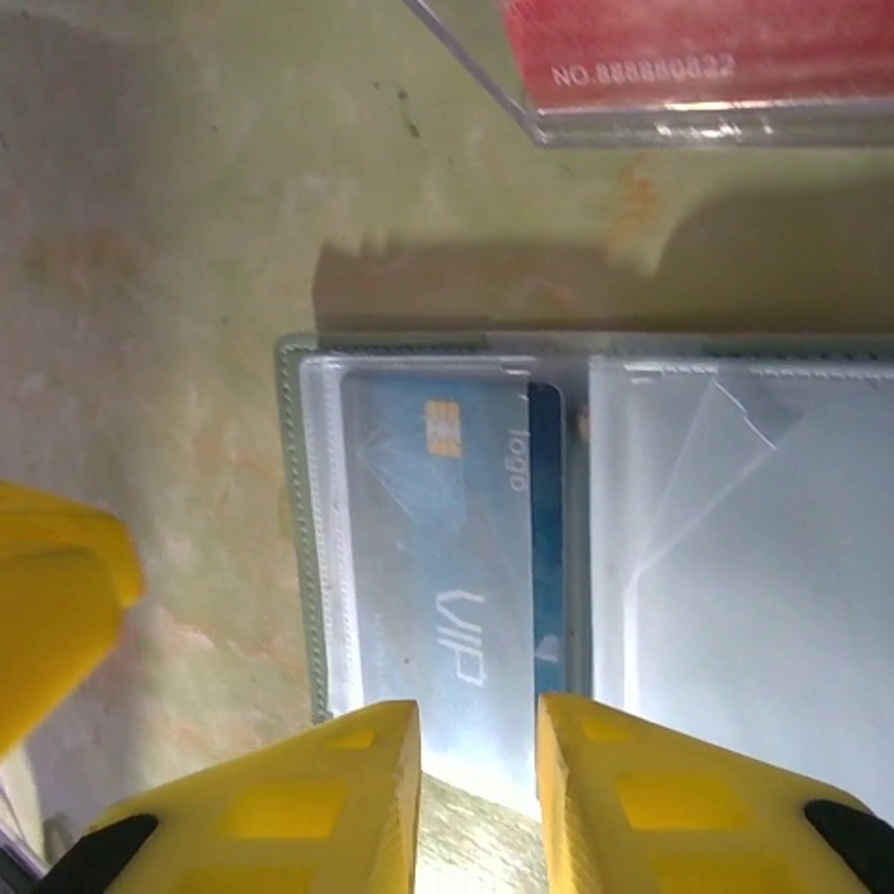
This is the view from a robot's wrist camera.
Input: Approaching the blue credit card @ [453, 554] to sweep it over to the red card @ [595, 54]: come at it from the right or left, in camera terms?
Output: left
Input: With scissors working down from the picture's top, which of the red card @ [595, 54] or the blue credit card @ [453, 554] do they reach first?
Output: the red card
Input: If columns are counted from the image's left edge, is the blue credit card @ [453, 554]'s column number minus the red card @ [595, 54]'s positive or negative?
Output: negative
